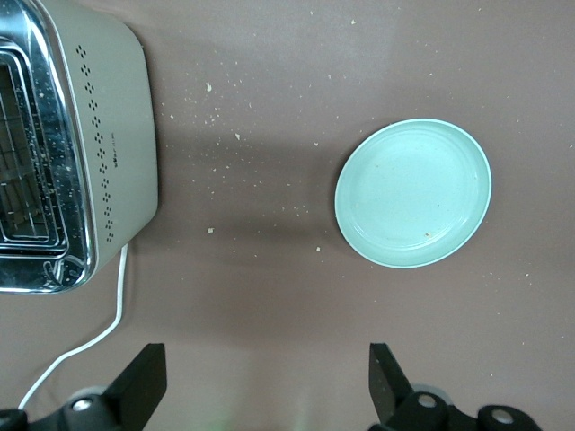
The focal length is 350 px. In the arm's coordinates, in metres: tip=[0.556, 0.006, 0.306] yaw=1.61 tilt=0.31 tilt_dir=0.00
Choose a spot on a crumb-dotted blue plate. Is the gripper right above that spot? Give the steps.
Crumb-dotted blue plate: at (414, 188)
Where the gripper would land: (284, 174)
Gap right in the picture ≈ 0.171 m
Gap up in the picture ≈ -0.021 m
Picture right, in the arm's axes = (cos(yaw), sin(yaw)) = (cos(1.61), sin(1.61)) = (-0.039, 0.999)
Picture up, in the arm's axes = (-sin(yaw), cos(yaw)) = (-0.999, -0.039)
Move = gap right × picture right + gap up × picture up = 0.171 × (-0.039, 0.999) + (-0.021) × (-0.999, -0.039) = (0.014, 0.172) m
Goal = tip + move = (0.556, 0.006) + (0.014, 0.172) = (0.570, 0.178) m
Length of the move = √(0.014² + 0.172²) = 0.173 m
Lined up (within 0.02 m)? 0.173 ≥ 0.02, so no
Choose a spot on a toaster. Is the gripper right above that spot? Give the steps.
Toaster: at (78, 170)
Where the gripper would land: (284, 174)
Gap right in the picture ≈ -0.155 m
Gap up in the picture ≈ 0.056 m
Picture right, in the arm's axes = (cos(yaw), sin(yaw)) = (cos(1.61), sin(1.61)) = (-0.039, 0.999)
Picture up, in the arm's axes = (-sin(yaw), cos(yaw)) = (-0.999, -0.039)
Move = gap right × picture right + gap up × picture up = -0.155 × (-0.039, 0.999) + 0.056 × (-0.999, -0.039) = (-0.050, -0.157) m
Goal = tip + move = (0.556, 0.006) + (-0.050, -0.157) = (0.506, -0.151) m
Length of the move = √((-0.050)² + (-0.157)²) = 0.165 m
Lined up (within 0.02 m)? 0.165 ≥ 0.02, so no
